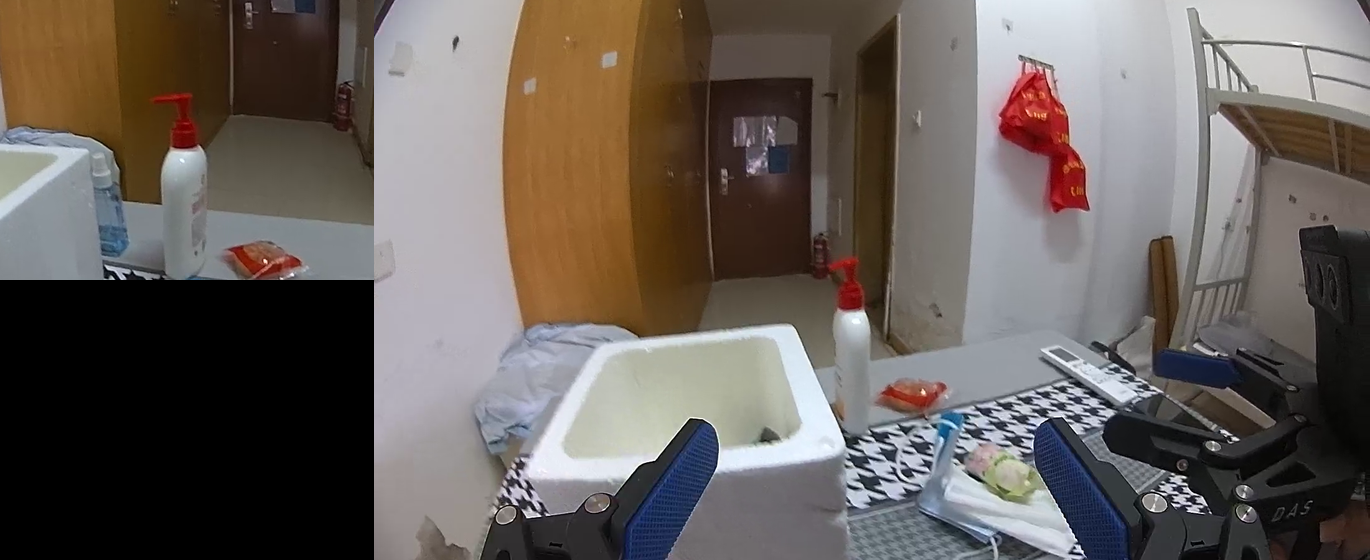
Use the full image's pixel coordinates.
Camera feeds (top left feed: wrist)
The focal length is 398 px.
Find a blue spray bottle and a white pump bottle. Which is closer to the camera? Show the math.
Blue spray bottle: pixel (108, 210), depth ≈ 46.4 cm
White pump bottle: pixel (183, 198), depth ≈ 38.8 cm
Depths: 38.8 < 46.4
Closer: white pump bottle
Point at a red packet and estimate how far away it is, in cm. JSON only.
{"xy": [261, 259], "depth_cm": 41.6}
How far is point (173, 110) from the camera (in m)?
2.148
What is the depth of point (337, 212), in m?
2.018
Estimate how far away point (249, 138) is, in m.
3.206
